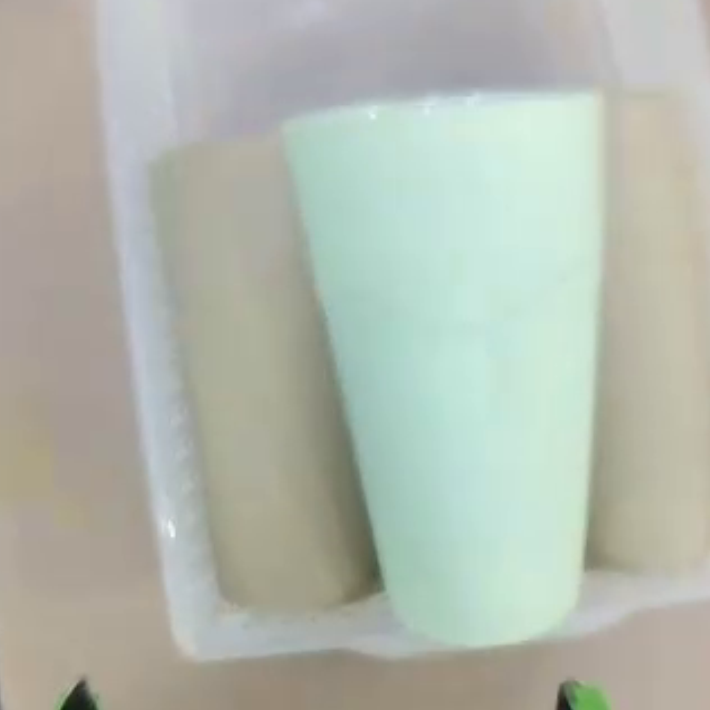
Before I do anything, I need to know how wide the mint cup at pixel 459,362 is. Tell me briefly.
Best guess: 68 millimetres.
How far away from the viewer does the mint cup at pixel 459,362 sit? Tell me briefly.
The depth is 190 millimetres.
